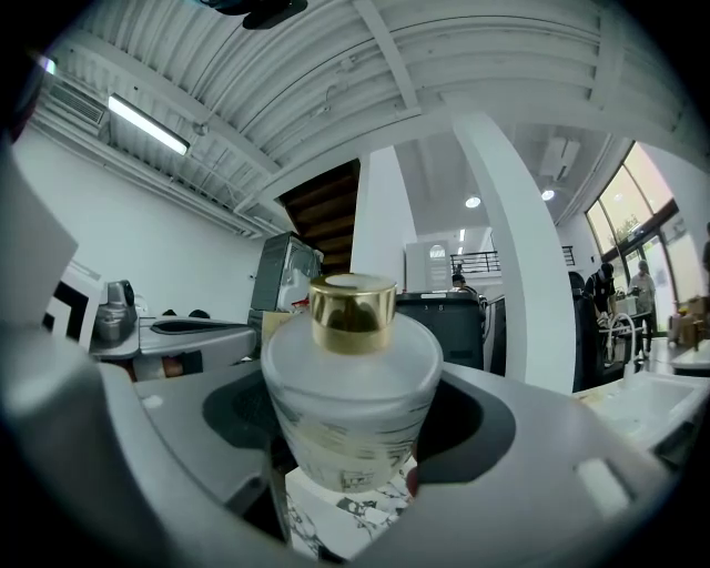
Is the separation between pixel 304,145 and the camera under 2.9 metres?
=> Yes.
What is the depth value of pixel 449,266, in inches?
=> 68.6 inches.
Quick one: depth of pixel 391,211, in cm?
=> 168.9 centimetres.
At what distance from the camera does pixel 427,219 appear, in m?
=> 5.232 metres.
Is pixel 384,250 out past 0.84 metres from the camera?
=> Yes.
